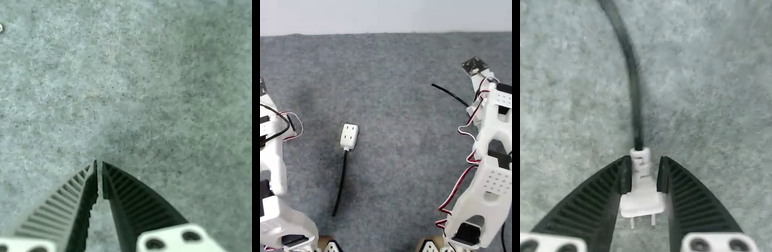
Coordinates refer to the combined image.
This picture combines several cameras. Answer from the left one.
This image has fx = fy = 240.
How far does the surface at (8, 77) lie from the point of view of this shot? Report lengths in cm. No need to be exact.
=> 13 centimeters.
How far does the surface at (144, 104) lie from the point of view of this shot? Report lengths in cm. No need to be exact.
=> 14 centimeters.
How far does the surface at (232, 124) lie from the point of view of this shot? Report lengths in cm. No need to be exact.
=> 15 centimeters.
How far does the surface at (123, 64) lie from the point of view of this shot? Report lengths in cm. No need to be exact.
=> 14 centimeters.
How far does the surface at (60, 134) lie from the point of view of this shot? Report lengths in cm. No need to be exact.
=> 14 centimeters.
How far does the surface at (34, 65) lie from the point of view of this shot? Report lengths in cm. No need to be exact.
=> 13 centimeters.
